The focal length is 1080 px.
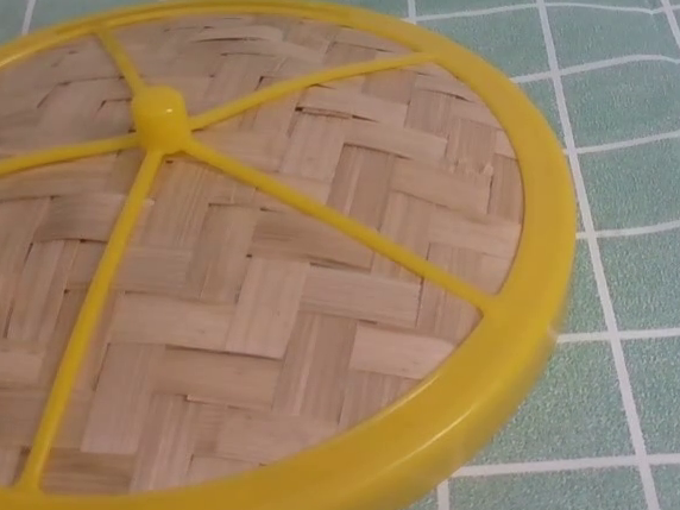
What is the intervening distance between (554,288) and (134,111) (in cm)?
12.0

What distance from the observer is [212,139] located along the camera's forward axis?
0.296 m

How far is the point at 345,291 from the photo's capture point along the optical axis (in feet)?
0.860

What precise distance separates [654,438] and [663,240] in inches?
2.72

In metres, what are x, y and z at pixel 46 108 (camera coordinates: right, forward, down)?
(-0.085, 0.319, -0.043)

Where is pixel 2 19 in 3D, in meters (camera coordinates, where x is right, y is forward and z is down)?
(-0.126, 0.411, -0.088)

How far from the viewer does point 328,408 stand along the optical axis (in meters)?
0.243

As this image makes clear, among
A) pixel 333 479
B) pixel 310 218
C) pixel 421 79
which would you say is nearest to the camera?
pixel 333 479

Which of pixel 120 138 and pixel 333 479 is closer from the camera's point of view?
pixel 333 479

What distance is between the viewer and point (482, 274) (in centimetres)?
26.8

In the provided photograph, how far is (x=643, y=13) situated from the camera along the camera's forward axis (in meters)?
0.385

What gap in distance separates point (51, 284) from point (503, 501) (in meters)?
0.120

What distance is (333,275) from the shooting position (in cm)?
26.5

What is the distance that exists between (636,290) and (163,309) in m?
0.127

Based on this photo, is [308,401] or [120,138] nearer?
[308,401]

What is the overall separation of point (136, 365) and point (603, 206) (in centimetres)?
14.6

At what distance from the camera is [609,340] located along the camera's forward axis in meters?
0.279

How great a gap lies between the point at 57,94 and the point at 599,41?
0.605 feet

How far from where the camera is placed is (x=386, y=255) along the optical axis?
0.885 ft

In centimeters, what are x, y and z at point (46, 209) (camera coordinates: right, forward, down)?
(-7.5, 28.4, -1.2)

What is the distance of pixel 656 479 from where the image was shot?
249mm

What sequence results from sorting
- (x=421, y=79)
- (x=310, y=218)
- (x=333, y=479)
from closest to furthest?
(x=333, y=479) < (x=310, y=218) < (x=421, y=79)
